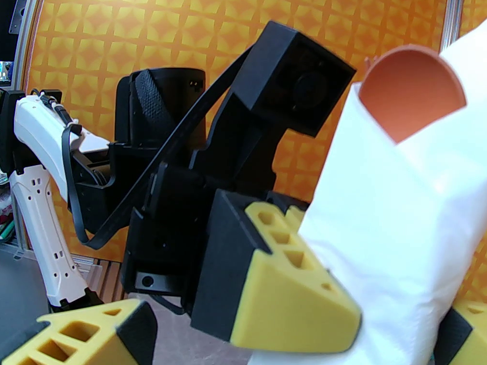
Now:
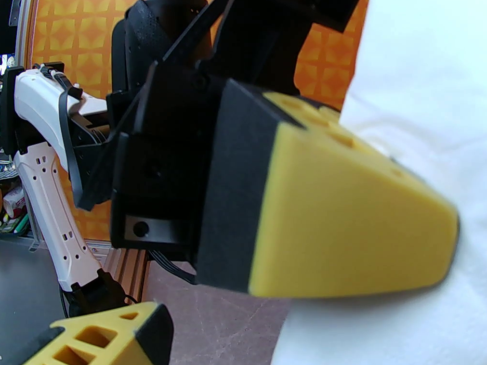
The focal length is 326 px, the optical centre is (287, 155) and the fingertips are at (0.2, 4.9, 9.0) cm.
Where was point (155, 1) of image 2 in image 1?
[159, 72]
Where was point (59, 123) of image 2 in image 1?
[61, 158]
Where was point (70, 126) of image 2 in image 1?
[72, 163]
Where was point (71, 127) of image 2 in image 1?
[73, 164]
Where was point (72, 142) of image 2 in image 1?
[74, 178]
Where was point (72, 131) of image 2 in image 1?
[74, 168]
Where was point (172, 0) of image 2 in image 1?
[174, 72]
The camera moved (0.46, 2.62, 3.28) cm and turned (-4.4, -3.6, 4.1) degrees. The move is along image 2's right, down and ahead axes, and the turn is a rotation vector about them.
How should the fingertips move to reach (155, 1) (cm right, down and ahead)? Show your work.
In image 1: (159, 72)
Lens distortion: too large to triangulate
Estimated depth: about 16.8 cm
Right of the camera: about -8.1 cm
Down from the camera: about -9.4 cm
Offset = (right, down, depth) - fingertips = (-8.1, -9.4, 16.8) - (0.2, 4.9, 9.0) = (-8.3, -14.3, 7.8) cm
Would the fingertips close on that exact spot? no
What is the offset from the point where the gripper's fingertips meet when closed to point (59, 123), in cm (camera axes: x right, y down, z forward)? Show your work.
In image 1: (61, 158)
Lens distortion: too large to triangulate
Estimated depth: about 23.6 cm
Right of the camera: about -20.9 cm
Down from the camera: about -3.0 cm
Offset = (right, down, depth) - fingertips = (-20.9, -3.0, 23.6) - (0.2, 4.9, 9.0) = (-21.1, -7.9, 14.6) cm
Would the fingertips close on that exact spot? no
